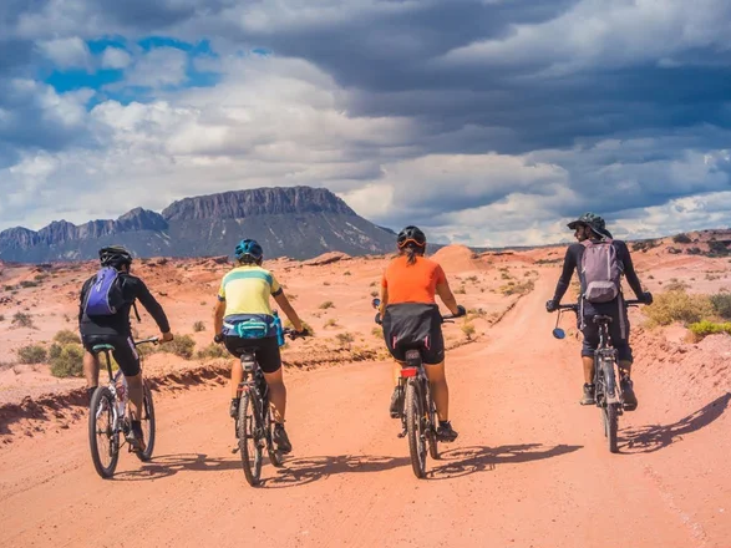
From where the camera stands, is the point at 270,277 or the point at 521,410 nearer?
the point at 270,277

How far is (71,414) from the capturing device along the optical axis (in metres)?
10.8

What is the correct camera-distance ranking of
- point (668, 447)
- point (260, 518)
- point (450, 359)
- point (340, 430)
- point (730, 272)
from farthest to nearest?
point (730, 272) > point (450, 359) > point (340, 430) > point (668, 447) > point (260, 518)

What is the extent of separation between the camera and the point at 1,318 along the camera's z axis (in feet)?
149

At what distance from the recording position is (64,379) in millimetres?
18769

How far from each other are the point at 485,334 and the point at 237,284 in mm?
21449

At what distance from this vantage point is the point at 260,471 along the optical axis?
25.0 feet

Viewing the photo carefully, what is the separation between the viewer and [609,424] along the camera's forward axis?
792 centimetres

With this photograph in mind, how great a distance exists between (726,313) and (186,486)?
76.7ft

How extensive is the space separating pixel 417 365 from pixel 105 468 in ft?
11.2

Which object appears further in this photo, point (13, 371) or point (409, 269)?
point (13, 371)

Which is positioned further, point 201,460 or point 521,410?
point 521,410

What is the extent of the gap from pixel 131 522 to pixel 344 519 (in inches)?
72.4

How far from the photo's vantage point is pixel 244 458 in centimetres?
715

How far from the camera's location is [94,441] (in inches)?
291

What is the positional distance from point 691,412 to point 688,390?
1.31 metres

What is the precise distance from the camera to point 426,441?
308 inches

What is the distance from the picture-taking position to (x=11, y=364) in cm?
2315

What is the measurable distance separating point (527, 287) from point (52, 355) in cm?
4052

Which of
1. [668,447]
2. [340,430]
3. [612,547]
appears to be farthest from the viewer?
[340,430]

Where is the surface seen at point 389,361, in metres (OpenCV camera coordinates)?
(0.61, 2.26, 19.19)

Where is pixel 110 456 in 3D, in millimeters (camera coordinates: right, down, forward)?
(-2699, 1930, 7897)

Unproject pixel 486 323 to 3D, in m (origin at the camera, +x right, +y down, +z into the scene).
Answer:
(5.42, 2.21, 33.45)
